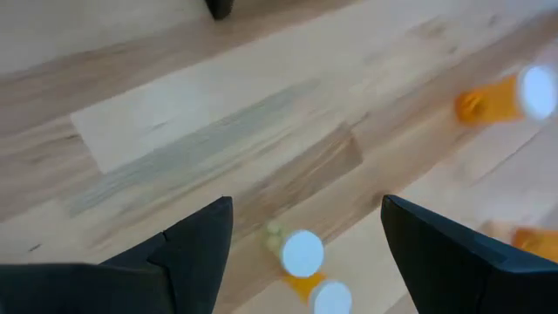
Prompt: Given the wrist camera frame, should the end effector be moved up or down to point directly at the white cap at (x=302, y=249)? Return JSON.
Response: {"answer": "down"}

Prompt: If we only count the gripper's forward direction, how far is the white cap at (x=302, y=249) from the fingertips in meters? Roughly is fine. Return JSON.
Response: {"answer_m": 0.04}

